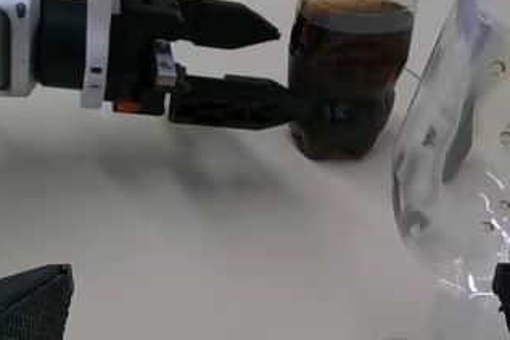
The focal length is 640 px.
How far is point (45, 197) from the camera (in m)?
0.357
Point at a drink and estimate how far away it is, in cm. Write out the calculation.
Position in the image: (349, 42)
Opposite edges: (289, 75), (395, 82)
Apparent size = √((395 - 289)² + (82 - 75)²) = 106 px
Physical size ≈ 5.9 cm
Depth = focal length · physical size / apparent size = 640 · 5.9 / 106 = 35.6 cm
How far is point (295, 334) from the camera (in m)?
0.298
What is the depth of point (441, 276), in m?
0.181
